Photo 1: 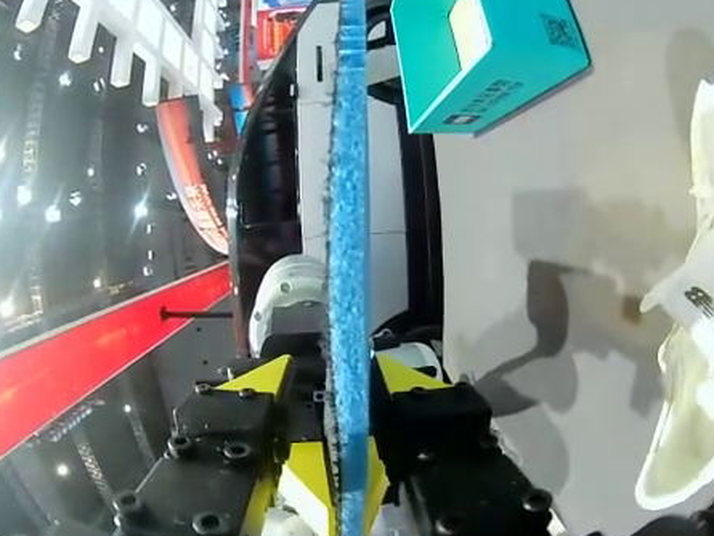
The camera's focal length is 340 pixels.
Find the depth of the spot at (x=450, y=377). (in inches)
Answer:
36.2 inches
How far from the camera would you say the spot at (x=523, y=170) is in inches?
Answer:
18.6 inches
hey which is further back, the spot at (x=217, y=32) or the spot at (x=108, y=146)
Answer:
the spot at (x=217, y=32)
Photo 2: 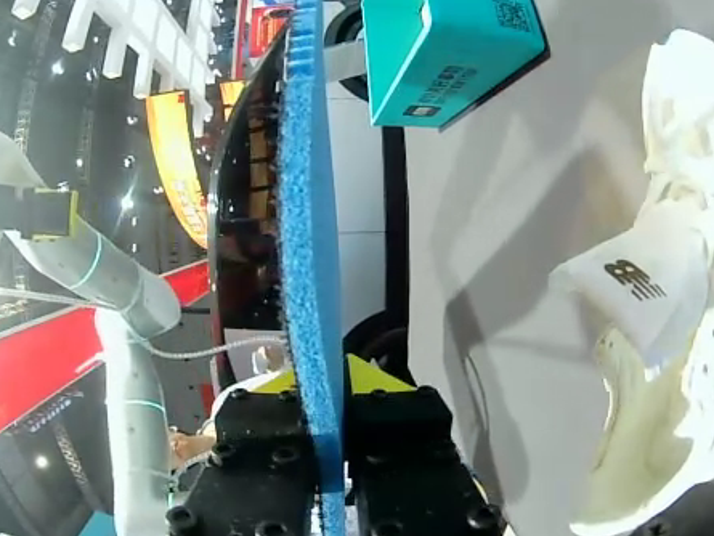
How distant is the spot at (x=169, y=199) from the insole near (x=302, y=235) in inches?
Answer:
290.7 inches
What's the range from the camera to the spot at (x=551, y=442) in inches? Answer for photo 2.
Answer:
12.2 inches
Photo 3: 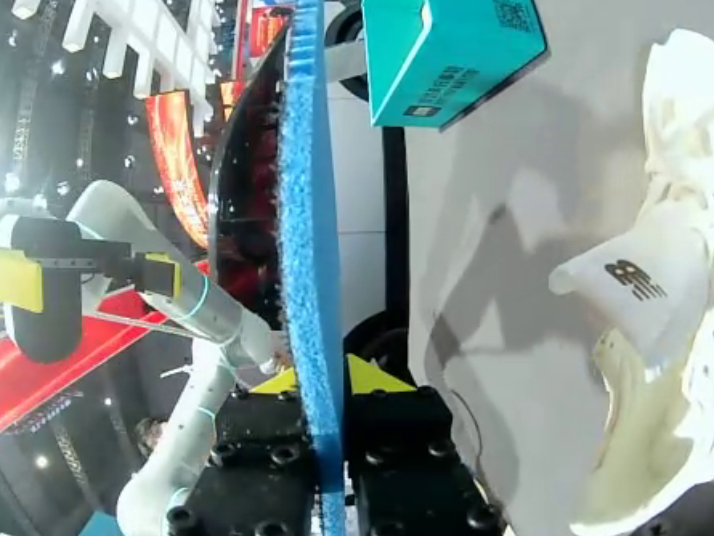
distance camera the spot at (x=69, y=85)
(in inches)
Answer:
141.9 inches
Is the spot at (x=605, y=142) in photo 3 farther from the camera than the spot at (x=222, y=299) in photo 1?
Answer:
no
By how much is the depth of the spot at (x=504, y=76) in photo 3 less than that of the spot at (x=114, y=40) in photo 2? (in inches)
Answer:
156.4 inches
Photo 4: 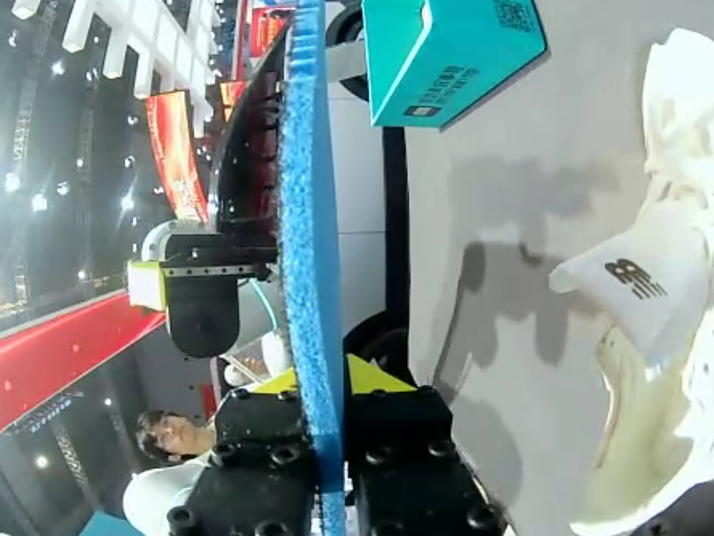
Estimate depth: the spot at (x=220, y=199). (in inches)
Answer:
95.9 inches
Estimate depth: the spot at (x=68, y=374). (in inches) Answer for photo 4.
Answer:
157.1 inches
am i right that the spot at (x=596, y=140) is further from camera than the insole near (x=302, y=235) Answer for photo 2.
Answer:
yes
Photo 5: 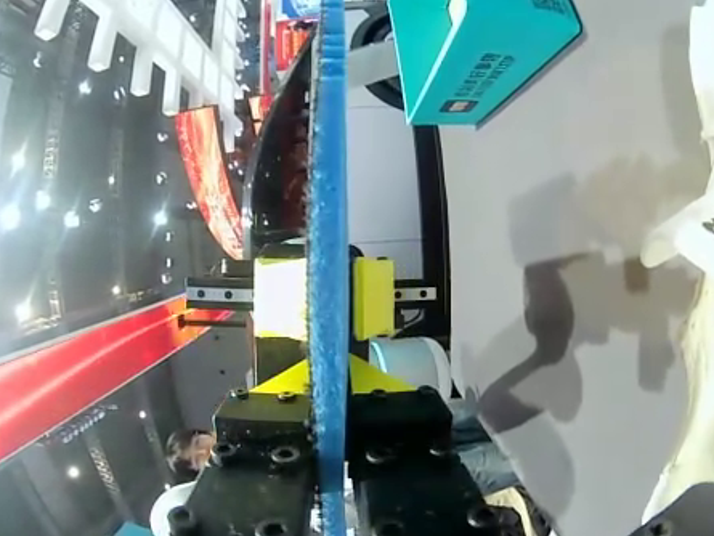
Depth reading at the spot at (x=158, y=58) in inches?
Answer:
209.3 inches
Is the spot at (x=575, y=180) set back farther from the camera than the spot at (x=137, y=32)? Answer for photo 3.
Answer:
no
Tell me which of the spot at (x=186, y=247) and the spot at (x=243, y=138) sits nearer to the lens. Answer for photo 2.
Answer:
the spot at (x=243, y=138)
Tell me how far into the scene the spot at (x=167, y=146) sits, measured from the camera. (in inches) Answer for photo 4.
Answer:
230.2 inches
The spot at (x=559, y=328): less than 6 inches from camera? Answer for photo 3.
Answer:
no
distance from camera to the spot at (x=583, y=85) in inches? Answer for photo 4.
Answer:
9.3 inches
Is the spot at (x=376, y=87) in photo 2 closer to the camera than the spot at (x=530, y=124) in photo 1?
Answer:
no
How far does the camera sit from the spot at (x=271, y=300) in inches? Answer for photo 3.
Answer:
105.6 inches
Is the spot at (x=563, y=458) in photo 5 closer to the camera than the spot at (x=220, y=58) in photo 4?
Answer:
yes
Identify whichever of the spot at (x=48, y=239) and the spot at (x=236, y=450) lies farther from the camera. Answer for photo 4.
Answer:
the spot at (x=48, y=239)
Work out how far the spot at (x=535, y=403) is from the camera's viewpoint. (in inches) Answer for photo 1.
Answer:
18.6 inches
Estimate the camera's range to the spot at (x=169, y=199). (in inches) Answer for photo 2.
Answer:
244.0 inches
